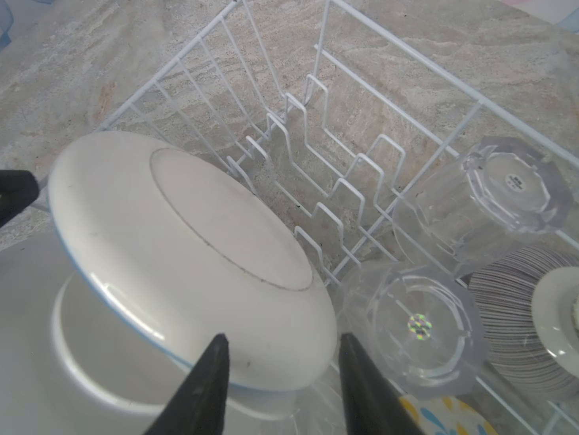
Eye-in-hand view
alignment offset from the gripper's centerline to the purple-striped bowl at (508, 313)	right by 165 mm / down by 69 mm
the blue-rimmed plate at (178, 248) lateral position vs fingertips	left by 45 mm
